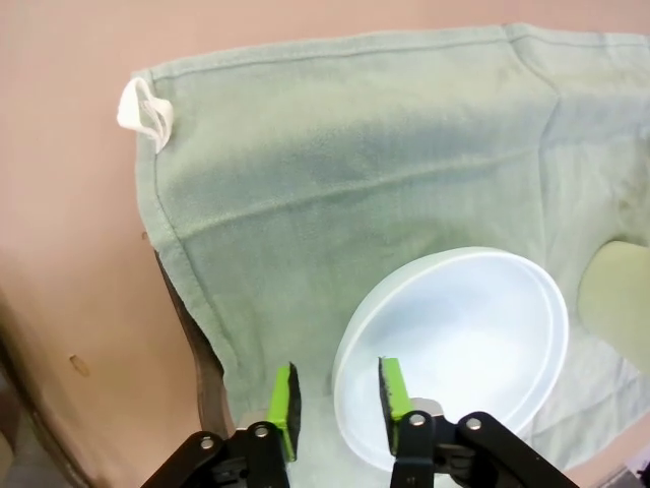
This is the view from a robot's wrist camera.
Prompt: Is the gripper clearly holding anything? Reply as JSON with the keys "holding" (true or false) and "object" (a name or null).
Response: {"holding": false, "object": null}

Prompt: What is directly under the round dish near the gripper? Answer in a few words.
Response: A pale green cloth

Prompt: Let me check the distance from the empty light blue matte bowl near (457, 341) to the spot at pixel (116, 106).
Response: A string stretched from the empty light blue matte bowl near (457, 341) to the spot at pixel (116, 106) would measure 192 mm.

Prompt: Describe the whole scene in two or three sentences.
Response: A pale green cloth with a white loop at one corner is spread over a pinkish-tan surface. A round white bowl lies on the cloth, and part of a yellowish-green object shows at the right edge. Two black gripper fingers with bright green parts reach in from the bottom.

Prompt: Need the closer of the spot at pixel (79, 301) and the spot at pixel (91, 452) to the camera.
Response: From the camera's viewpoint, the closer of the spot at pixel (79, 301) and the spot at pixel (91, 452) is the spot at pixel (79, 301).

